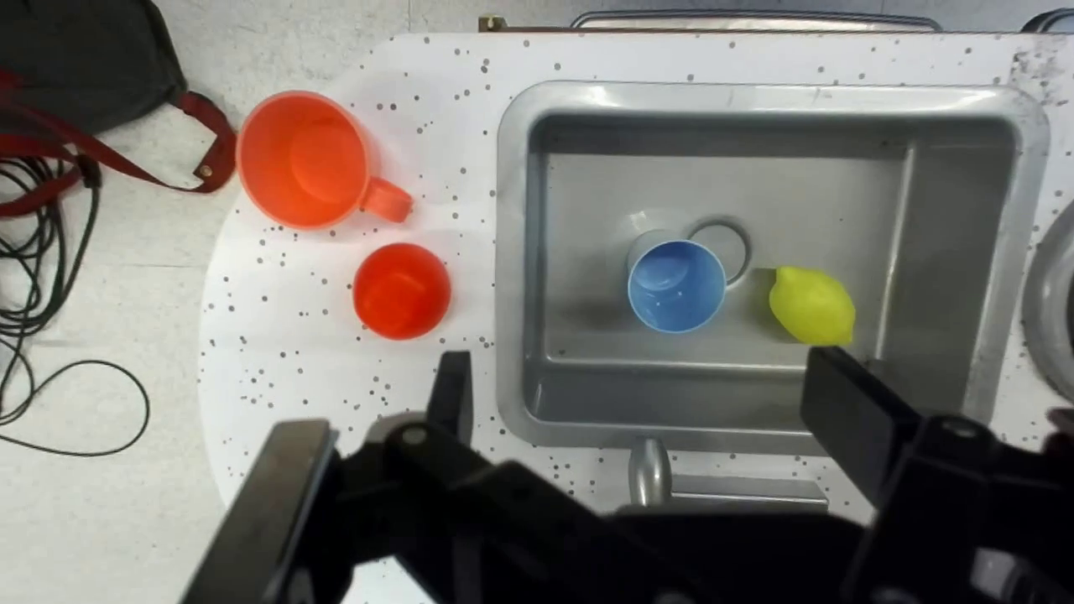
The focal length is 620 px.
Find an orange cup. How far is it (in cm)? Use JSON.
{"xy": [400, 279], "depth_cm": 28.5}
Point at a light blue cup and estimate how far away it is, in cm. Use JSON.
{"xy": [676, 278], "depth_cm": 31.7}
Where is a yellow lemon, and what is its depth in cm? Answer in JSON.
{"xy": [810, 303], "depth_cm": 33.4}
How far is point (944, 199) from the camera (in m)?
0.318
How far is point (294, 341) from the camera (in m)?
0.330
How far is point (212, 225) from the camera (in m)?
0.879
